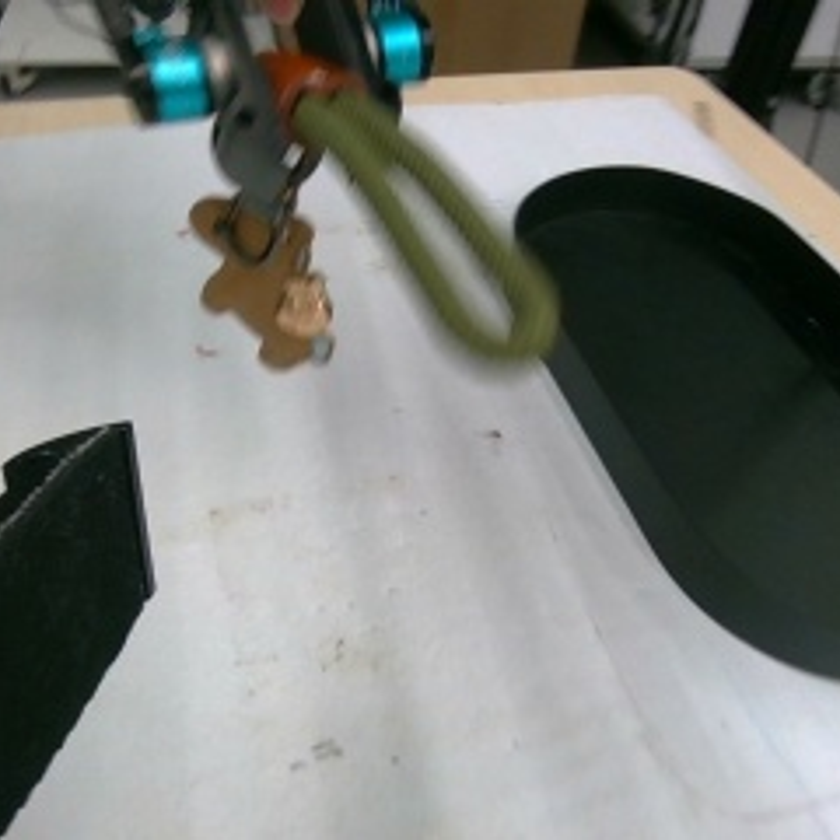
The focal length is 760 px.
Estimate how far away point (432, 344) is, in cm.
36.2
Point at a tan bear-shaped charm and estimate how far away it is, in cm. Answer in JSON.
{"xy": [264, 288], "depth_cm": 21.1}
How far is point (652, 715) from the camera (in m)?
0.25
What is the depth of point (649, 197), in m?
0.44
